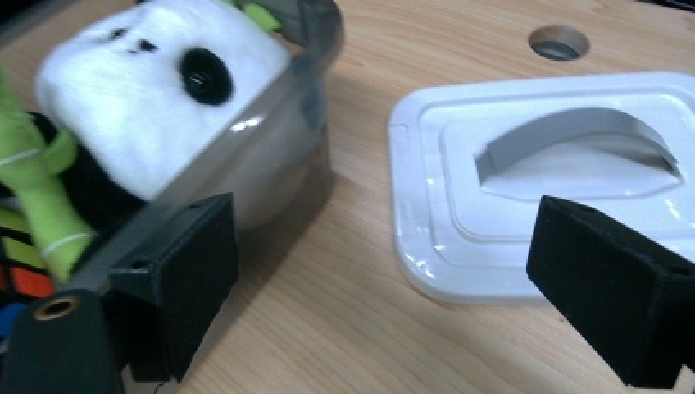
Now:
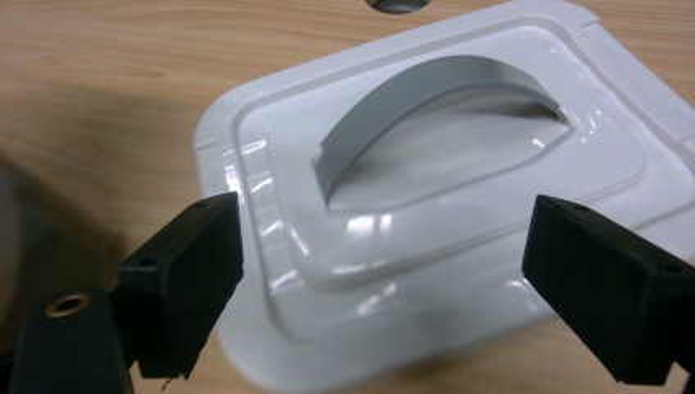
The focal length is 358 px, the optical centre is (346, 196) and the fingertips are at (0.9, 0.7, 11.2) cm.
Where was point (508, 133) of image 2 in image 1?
[627, 173]
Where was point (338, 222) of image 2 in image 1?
[486, 199]
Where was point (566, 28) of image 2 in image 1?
out of view
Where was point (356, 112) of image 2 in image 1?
[518, 131]
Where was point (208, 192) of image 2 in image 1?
[396, 157]
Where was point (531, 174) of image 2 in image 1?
[633, 206]
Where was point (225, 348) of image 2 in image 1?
[401, 252]
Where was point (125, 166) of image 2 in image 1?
[333, 124]
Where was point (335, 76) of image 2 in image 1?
[499, 98]
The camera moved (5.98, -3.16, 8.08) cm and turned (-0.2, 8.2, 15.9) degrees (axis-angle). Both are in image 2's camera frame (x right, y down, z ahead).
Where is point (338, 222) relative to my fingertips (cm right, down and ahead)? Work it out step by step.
Same point in image 1: (486, 199)
Lens distortion: small
Corrected for the turn = (486, 199) rotated by (0.2, -8.2, -15.9) degrees = (426, 168)
Disparity in x = 426 - 338 = 88 px
Pixels from centre = 426 - 346 = 80 px
Depth = (focal length × move right - pixels from centre × move ahead) / disparity = (358 × 5.98 - 80 × 8.08) / 88 = (2140.84 - 646.4) / 88 = 1494.44 / 88 = 17.0 cm
Right of the camera = (x - centre x) × depth / focal length = (338 - 346) × 17.0 / 358 = -0.4 cm
Down from the camera = (y - centre y) × depth / focal length = (222 - 196) × 17.0 / 358 = 1.2 cm
Offset = (right, down, depth) - fingertips = (-0.4, 1.2, 17.0) - (0.9, 0.7, 11.2) = (-1.3, 0.5, 5.8) cm
Is that point where the fingertips would close? no
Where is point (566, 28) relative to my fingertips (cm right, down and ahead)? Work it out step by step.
Same point in image 1: out of view, so can't triangulate
Estimated depth ≈ 21.2 cm
Right of the camera ≈ 13.2 cm
Down from the camera ≈ -10.1 cm
Offset = (right, down, depth) - fingertips = (13.2, -10.1, 21.2) - (0.9, 0.7, 11.2) = (12.3, -10.8, 10.0) cm
Is that point where the fingertips would close? no
